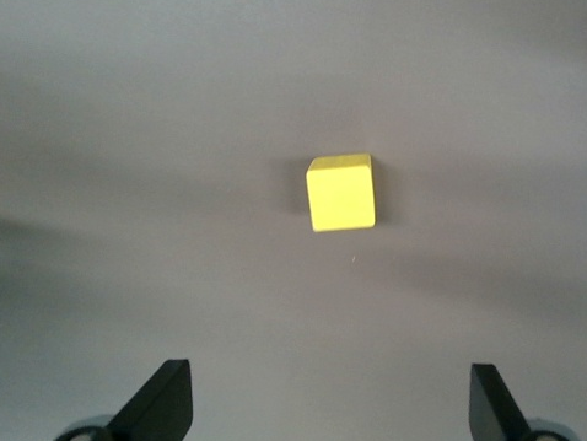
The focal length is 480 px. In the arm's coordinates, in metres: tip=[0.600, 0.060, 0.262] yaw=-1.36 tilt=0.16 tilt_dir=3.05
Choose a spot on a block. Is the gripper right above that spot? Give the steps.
Block: at (340, 193)
Where the gripper would land: (362, 206)
Gap right in the image: about -0.017 m
Gap up in the image: about 0.011 m
Image right, in the arm's axes = (cos(yaw), sin(yaw)) = (cos(-1.36), sin(-1.36)) = (0.209, -0.978)
Image up, in the arm's axes = (-sin(yaw), cos(yaw)) = (0.978, 0.209)
Move = gap right * image right + gap up * image up = -0.017 * (0.209, -0.978) + 0.011 * (0.978, 0.209) = (0.007, 0.019) m
Goal = tip + move = (0.600, 0.060) + (0.007, 0.019) = (0.607, 0.079) m
Length of the move = sqrt(0.007^2 + 0.019^2) = 0.02025 m
Lined up (within 0.02 m)? 0.02025 >= 0.02, so no
